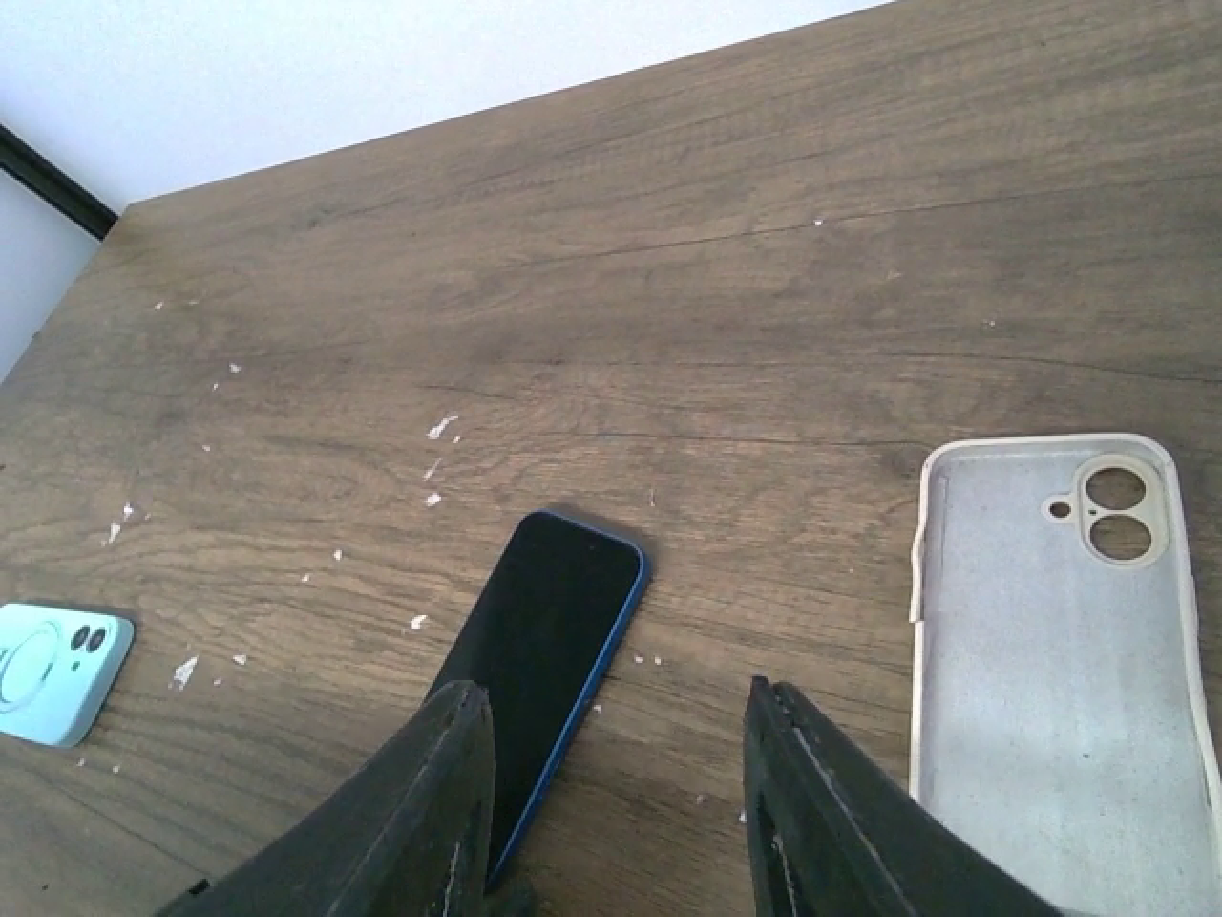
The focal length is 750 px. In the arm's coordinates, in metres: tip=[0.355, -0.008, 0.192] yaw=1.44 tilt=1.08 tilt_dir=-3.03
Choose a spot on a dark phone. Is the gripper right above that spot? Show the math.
Dark phone: pixel (541, 635)
Going straight down, the gripper lands at: (850, 860)
Error right in the image ≈ -0.110 m
Error up in the image ≈ 0.086 m
Image right, in the arm's axes = (cos(yaw), sin(yaw)) = (cos(1.44), sin(1.44)) = (0.130, 0.991)
Image up, in the arm's axes = (-sin(yaw), cos(yaw)) = (-0.991, 0.130)
Move = error right × image right + error up × image up = -0.110 × (0.130, 0.991) + 0.086 × (-0.991, 0.130) = (-0.100, -0.098) m
Target = tip + move = (0.355, -0.008) + (-0.100, -0.098) = (0.255, -0.106) m
Distance to move = √((-0.100)² + (-0.098)²) = 0.140 m
Lined up (within 0.02 m)? 0.140 ≥ 0.02, so no
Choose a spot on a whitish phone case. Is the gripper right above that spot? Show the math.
Whitish phone case: pixel (1062, 746)
Going straight down, the gripper lands at: (850, 860)
Error right in the image ≈ 0.066 m
Error up in the image ≈ 0.026 m
Image right, in the arm's axes = (cos(yaw), sin(yaw)) = (cos(1.44), sin(1.44)) = (0.130, 0.991)
Image up, in the arm's axes = (-sin(yaw), cos(yaw)) = (-0.991, 0.130)
Move = error right × image right + error up × image up = 0.066 × (0.130, 0.991) + 0.026 × (-0.991, 0.130) = (-0.017, 0.069) m
Target = tip + move = (0.355, -0.008) + (-0.017, 0.069) = (0.338, 0.061) m
Distance to move = √((-0.017)² + 0.069²) = 0.071 m
Lined up (within 0.02 m)? 0.071 ≥ 0.02, so no
